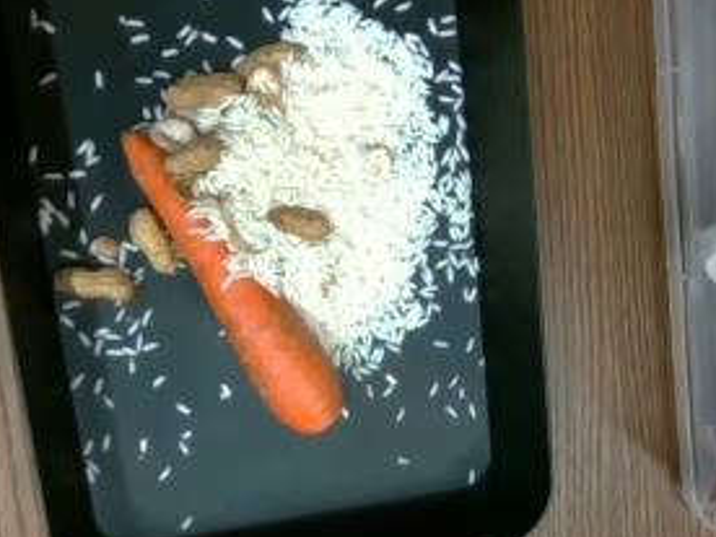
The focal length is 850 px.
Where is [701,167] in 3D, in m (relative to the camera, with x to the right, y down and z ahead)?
(0.142, -0.041, 0.358)

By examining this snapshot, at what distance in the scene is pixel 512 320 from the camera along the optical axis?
35.1 centimetres

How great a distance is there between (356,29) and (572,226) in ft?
0.39

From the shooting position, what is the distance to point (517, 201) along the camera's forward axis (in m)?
0.35

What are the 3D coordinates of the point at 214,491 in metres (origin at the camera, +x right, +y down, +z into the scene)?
(-0.058, 0.091, 0.334)

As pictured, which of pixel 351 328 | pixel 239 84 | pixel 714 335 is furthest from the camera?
pixel 714 335

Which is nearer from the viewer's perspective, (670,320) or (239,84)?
(239,84)

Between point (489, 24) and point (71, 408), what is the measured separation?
0.22 meters

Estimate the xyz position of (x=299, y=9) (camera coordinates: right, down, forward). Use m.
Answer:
(-0.022, -0.096, 0.321)

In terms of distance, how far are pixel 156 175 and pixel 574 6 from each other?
0.18 meters

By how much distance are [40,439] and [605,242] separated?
242 mm

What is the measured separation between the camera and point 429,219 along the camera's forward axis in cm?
33.9

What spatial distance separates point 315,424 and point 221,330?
5.2 cm

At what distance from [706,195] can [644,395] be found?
88 millimetres

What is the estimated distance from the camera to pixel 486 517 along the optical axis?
1.176 ft

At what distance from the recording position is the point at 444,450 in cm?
35.1

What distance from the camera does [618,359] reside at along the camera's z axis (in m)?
0.37

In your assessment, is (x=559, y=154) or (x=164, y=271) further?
(x=559, y=154)

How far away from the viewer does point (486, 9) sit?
337mm

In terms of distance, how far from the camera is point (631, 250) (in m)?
0.36

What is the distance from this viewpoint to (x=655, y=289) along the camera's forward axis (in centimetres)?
36.6

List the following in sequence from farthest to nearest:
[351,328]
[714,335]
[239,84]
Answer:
[714,335], [351,328], [239,84]

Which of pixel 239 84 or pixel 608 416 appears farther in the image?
pixel 608 416
